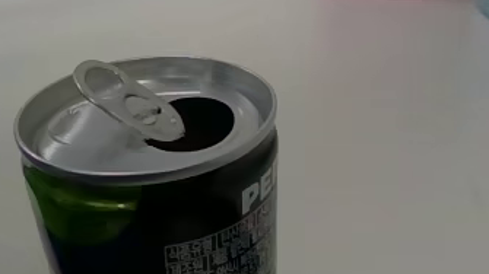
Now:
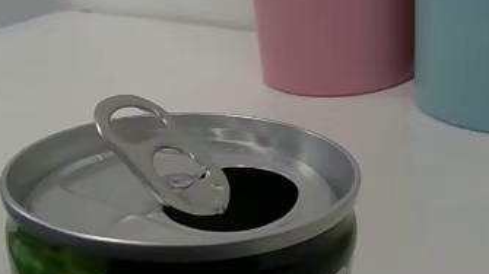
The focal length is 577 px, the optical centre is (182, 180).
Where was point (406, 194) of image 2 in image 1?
[463, 83]
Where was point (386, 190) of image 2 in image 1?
[442, 79]
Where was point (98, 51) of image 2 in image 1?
out of view
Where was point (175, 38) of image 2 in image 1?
out of view
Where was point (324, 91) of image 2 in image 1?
out of view
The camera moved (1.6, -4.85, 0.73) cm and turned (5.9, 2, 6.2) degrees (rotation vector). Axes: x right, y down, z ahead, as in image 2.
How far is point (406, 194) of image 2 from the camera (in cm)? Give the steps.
Same point in image 1: (463, 83)
Lens distortion: small
Without the rotation = (463, 83) rotated by (-5.9, -2, -6.2) degrees = (426, 117)
Disparity in y = 117 - 194 = -77 px
Pixels from centre = 117 - 180 = -63 px
Depth = (focal length * move down - pixels from centre * move ahead) / disparity = (577 * (-4.85) - (-63) * 0.73) / (-77) = (-2798.45 - (-45.99)) / (-77) = -2752.46 / (-77) = 35.7 cm
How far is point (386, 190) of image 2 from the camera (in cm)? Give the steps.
Same point in image 1: (442, 79)
Lens distortion: small
Without the rotation = (442, 79) rotated by (-5.9, -2, -6.2) degrees = (406, 115)
Disparity in y = 115 - 190 = -75 px
Pixels from centre = 115 - 180 = -65 px
Depth = (focal length * move down - pixels from centre * move ahead) / disparity = (577 * (-4.85) - (-65) * 0.73) / (-75) = (-2798.45 - (-47.45)) / (-75) = -2751 / (-75) = 36.7 cm
